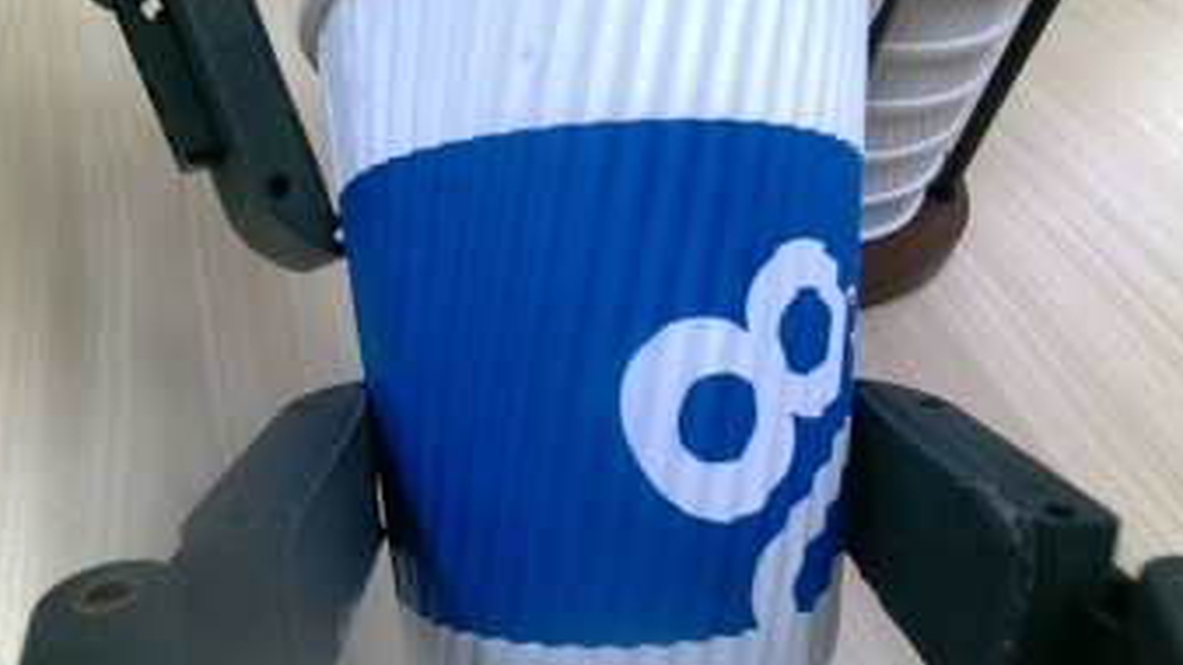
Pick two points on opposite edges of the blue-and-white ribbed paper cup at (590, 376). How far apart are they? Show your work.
True span ≈ 5.0 cm
Opposite edges: (369, 376), (848, 376)
Apparent span = 848 − 369 = 479 px
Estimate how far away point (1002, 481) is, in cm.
7.0
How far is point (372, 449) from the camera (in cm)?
8.8
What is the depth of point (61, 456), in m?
0.195
